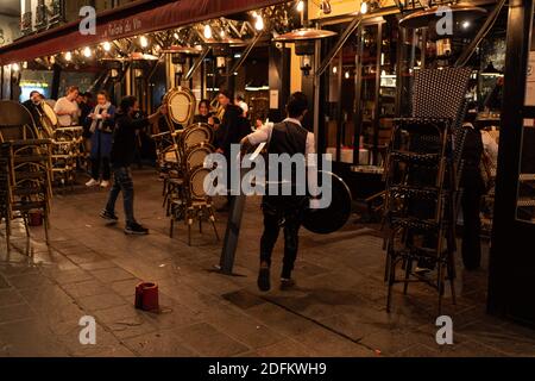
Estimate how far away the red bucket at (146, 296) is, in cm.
521.1
